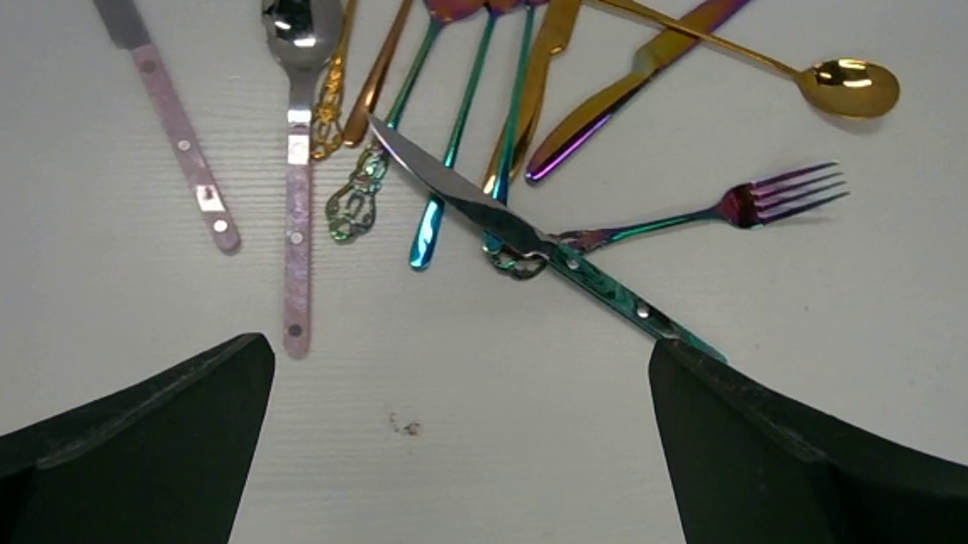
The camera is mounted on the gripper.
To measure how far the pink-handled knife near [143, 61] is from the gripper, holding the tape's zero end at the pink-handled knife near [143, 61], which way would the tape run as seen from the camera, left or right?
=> right
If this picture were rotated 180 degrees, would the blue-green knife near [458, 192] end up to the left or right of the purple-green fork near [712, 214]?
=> right
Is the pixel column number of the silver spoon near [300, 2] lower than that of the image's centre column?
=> yes
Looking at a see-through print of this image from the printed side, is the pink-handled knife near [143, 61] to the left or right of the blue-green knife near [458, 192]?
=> left
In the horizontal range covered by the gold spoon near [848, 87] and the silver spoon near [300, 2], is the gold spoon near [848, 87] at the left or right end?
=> right
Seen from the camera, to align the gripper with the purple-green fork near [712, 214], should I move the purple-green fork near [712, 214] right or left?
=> left
